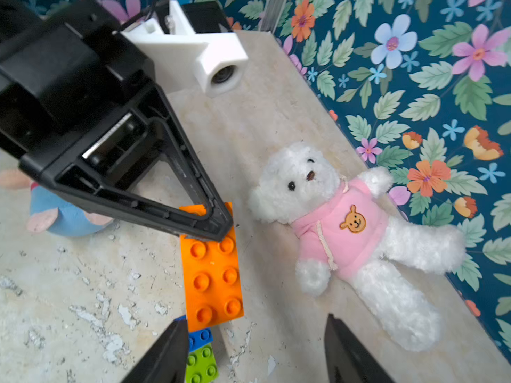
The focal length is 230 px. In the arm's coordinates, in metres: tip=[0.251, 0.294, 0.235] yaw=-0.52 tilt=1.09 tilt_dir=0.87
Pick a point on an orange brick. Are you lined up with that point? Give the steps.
Orange brick: pixel (212, 281)
Spot straight below the gripper: (186, 355)
Error right in the picture ≈ -0.012 m (measured in the arm's xy plane; from this camera angle, the point appears right of the landing spot)
Error up in the picture ≈ 0.025 m
Picture right, in the arm's axes = (cos(yaw), sin(yaw)) = (cos(-0.52), sin(-0.52)) = (0.868, -0.497)
Picture up, in the arm's axes = (-sin(yaw), cos(yaw)) = (0.497, 0.868)
Move = error right × picture right + error up × picture up = -0.012 × (0.868, -0.497) + 0.025 × (0.497, 0.868) = (0.002, 0.028) m
New position = tip + move = (0.251, 0.294) + (0.002, 0.028) = (0.253, 0.322) m
Distance to move = √(0.002² + 0.028²) = 0.028 m
Lined up (within 0.02 m)? 0.028 ≥ 0.02, so no
